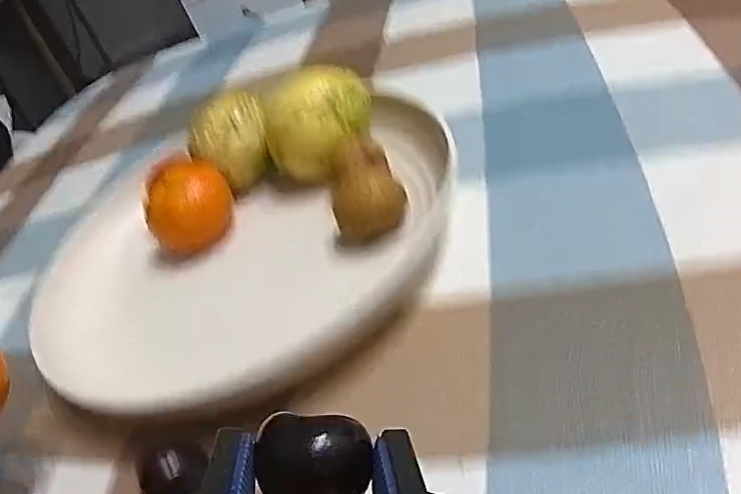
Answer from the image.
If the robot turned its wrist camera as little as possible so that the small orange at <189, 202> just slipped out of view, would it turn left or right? Right
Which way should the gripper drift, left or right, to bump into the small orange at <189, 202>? Left
